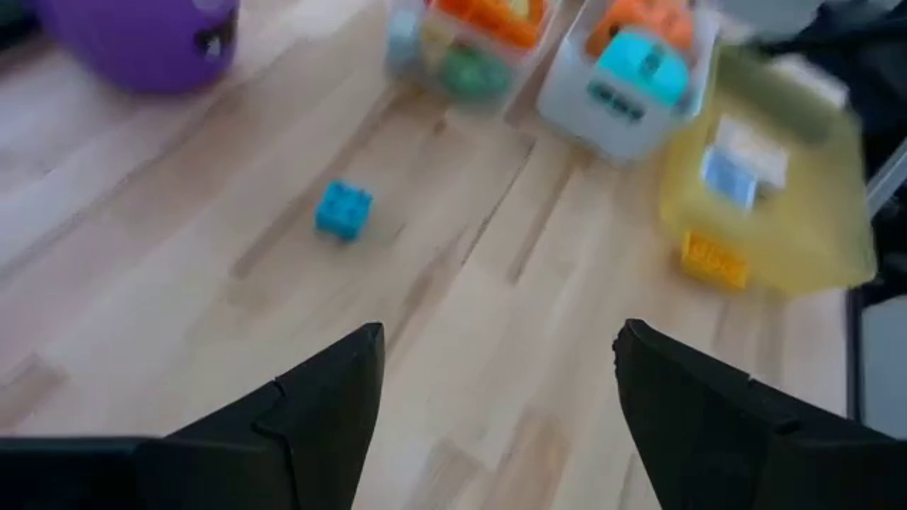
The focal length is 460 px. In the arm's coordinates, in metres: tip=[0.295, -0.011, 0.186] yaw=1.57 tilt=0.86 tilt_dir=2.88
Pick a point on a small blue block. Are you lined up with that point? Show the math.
Small blue block: pixel (342, 213)
Spot straight below the gripper: (378, 433)
Gap right in the picture ≈ -0.040 m
Gap up in the picture ≈ 0.143 m
Picture right, in the arm's axes = (cos(yaw), sin(yaw)) = (cos(1.57), sin(1.57)) = (0.001, 1.000)
Picture up, in the arm's axes = (-sin(yaw), cos(yaw)) = (-1.000, 0.001)
Move = gap right × picture right + gap up × picture up = -0.040 × (0.001, 1.000) + 0.143 × (-1.000, 0.001) = (-0.143, -0.040) m
Target = tip + move = (0.295, -0.011) + (-0.143, -0.040) = (0.152, -0.051) m
Length of the move = √((-0.143)² + (-0.040)²) = 0.148 m
Lined up (within 0.02 m)? 0.148 ≥ 0.02, so no
